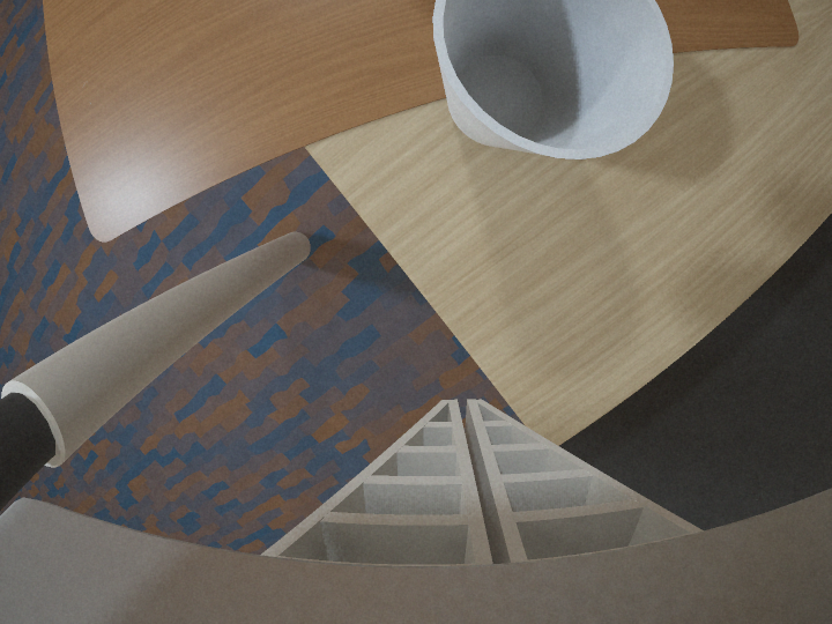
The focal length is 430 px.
Prompt: Which way is the cup from the fingertips, left or right, and how far, in inches? Number only. Use signs: + is right.
Response: 2.3

Prompt: What's the sideways correction so the jaws line up with the surface at (103, 38), in inches? Number only. Use signs: + is right.
Response: -8.8

Prompt: Quick check: fingertips to the cup, along the approach axis, how far, in inches? Number only.
Response: 5.2

Prompt: If the end effector should aim straight at the surface at (754, 163), what in-plane move is needed, in inches? Number only. Use signs: + is right and down.
Response: [8.9, -3.4]

